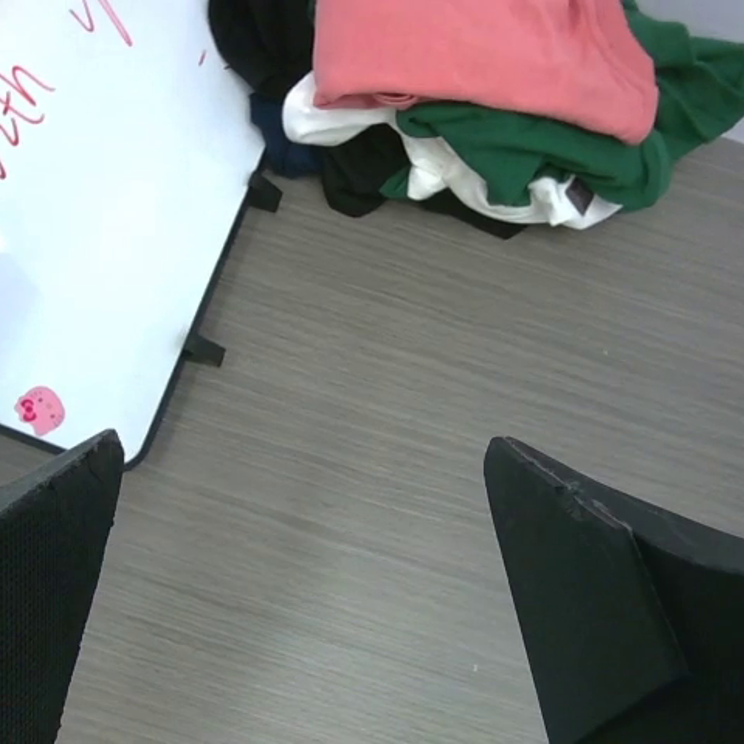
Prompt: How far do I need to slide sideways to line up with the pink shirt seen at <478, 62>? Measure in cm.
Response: 10.1 centimetres to the right.

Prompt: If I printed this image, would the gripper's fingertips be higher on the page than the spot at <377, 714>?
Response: Yes.

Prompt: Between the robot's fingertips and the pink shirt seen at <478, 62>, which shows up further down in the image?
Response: The robot's fingertips.

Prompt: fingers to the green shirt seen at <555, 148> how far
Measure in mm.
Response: 333 millimetres.

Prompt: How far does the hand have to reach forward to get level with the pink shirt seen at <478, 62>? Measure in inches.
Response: 11.9 inches.

